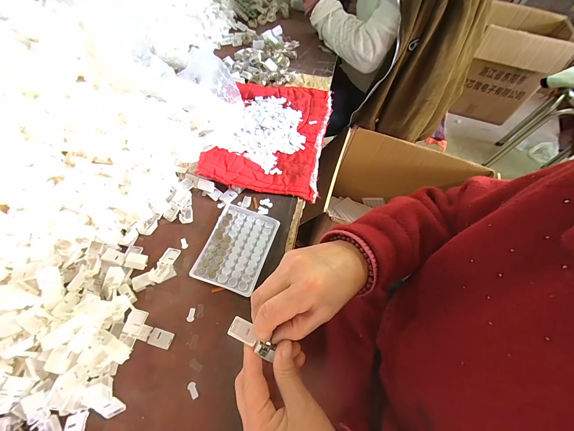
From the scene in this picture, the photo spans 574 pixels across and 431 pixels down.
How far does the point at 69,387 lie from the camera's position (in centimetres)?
27.8

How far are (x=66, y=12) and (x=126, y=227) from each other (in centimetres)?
38.7

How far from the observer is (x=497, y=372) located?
18.2cm

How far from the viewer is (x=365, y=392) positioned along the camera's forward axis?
1.166 feet

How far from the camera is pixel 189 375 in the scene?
1.041 ft

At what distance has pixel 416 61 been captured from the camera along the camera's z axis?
0.638m

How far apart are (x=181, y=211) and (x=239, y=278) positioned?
0.147 meters

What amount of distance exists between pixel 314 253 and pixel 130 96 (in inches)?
16.19

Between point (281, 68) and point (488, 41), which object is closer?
point (281, 68)

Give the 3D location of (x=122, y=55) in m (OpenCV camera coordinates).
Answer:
(-0.267, -0.260, 0.425)

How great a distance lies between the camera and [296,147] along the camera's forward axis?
0.506 m

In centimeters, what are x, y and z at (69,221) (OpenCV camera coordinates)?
(-28.6, 0.7, 34.4)

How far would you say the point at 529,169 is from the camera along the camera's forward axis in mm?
1595

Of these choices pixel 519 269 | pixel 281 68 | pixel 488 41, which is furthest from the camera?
pixel 488 41

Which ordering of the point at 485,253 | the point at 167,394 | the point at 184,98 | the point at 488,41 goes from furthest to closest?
the point at 488,41 → the point at 184,98 → the point at 167,394 → the point at 485,253

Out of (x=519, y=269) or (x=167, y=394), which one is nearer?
(x=519, y=269)

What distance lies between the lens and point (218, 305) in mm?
361

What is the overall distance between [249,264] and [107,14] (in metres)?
0.558

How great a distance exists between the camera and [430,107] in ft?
2.526

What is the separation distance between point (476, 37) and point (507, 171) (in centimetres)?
115.9

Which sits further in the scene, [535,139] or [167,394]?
[535,139]

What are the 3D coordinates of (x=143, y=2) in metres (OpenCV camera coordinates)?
(-0.314, -0.468, 0.574)

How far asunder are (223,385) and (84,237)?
266mm
